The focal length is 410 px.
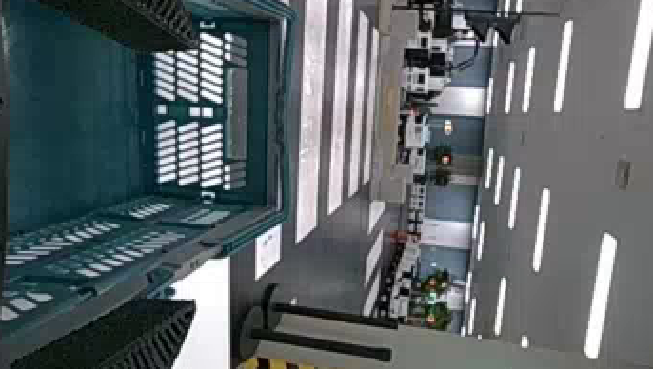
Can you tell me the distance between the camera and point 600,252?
386.5cm

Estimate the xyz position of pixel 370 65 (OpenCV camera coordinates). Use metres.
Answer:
(0.614, -1.653, 5.660)

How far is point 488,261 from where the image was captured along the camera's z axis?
34.855 feet

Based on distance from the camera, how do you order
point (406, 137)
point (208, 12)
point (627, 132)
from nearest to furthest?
1. point (208, 12)
2. point (627, 132)
3. point (406, 137)

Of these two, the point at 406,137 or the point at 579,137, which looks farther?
the point at 406,137

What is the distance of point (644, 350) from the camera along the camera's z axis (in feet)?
9.619

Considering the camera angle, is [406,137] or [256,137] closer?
[256,137]

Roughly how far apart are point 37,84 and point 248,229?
19.0cm

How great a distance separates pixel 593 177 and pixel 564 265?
122.1 centimetres

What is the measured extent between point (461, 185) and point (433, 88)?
5.943m

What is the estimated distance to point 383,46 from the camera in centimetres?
641.1

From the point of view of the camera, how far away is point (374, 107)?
623.4cm

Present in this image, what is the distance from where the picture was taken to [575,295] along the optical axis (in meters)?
4.399

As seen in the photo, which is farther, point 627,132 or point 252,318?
point 627,132

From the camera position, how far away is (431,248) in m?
14.916

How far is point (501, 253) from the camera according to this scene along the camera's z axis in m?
8.907

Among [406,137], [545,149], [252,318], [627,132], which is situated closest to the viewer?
[252,318]

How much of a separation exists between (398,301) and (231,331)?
7537 mm

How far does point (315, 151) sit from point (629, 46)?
3.125 metres

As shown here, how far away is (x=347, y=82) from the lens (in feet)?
14.663

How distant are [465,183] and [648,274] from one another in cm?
1156.8

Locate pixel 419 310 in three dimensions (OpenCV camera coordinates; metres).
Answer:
(2.370, 3.199, 10.364)

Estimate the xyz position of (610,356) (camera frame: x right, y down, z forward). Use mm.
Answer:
(2469, 1503, 3445)
